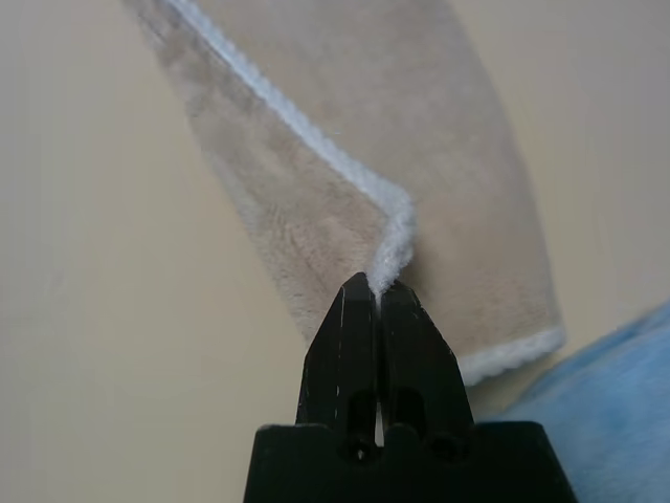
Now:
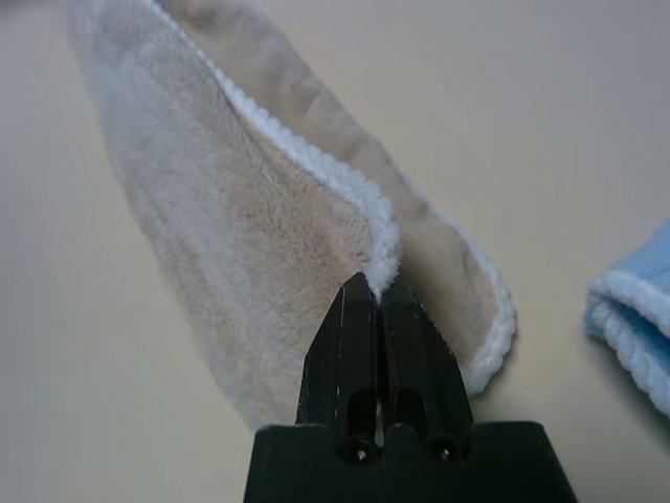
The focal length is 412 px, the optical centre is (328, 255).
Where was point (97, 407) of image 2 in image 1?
out of view
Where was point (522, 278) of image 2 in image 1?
hidden
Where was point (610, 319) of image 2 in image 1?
hidden
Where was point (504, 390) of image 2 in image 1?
hidden
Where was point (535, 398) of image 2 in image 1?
hidden
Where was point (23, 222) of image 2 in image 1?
out of view
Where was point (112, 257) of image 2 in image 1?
[20, 249]
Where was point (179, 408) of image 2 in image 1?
[70, 438]
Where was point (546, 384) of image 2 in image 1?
hidden
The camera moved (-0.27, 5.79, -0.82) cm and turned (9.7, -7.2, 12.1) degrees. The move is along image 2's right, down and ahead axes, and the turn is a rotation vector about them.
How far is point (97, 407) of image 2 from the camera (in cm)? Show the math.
Same point in image 1: out of view, so can't triangulate
Depth by eye ≈ 17.4 cm
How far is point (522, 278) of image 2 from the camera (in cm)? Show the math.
Same point in image 1: hidden, so can't triangulate
Depth by eye ≈ 18.2 cm
